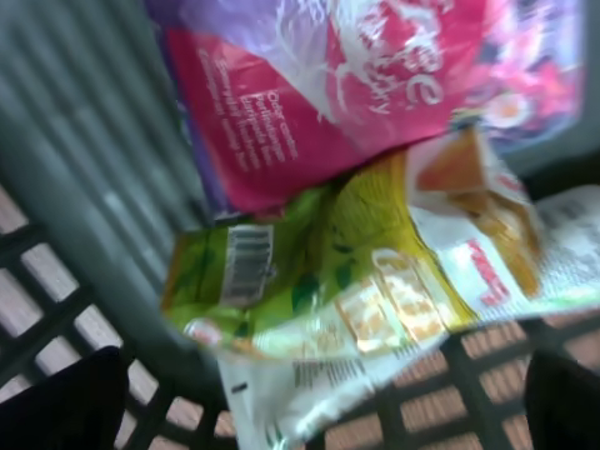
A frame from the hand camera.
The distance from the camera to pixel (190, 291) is 154 millimeters.
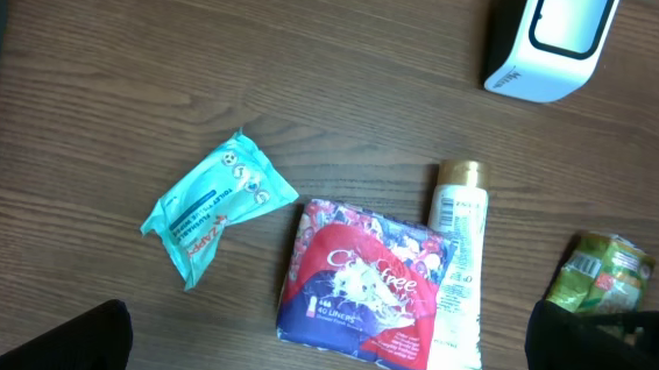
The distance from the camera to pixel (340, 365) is 356 millimeters.
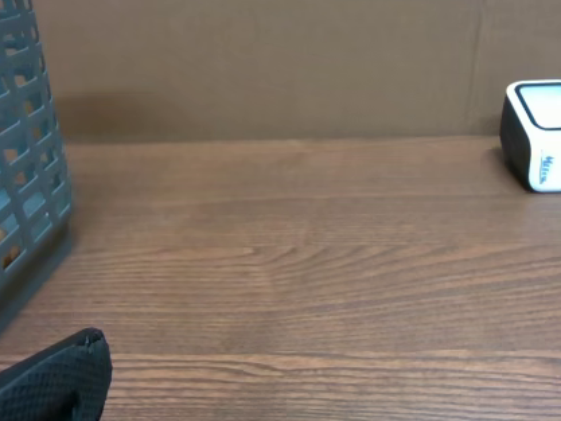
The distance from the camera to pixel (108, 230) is 464 millimeters.
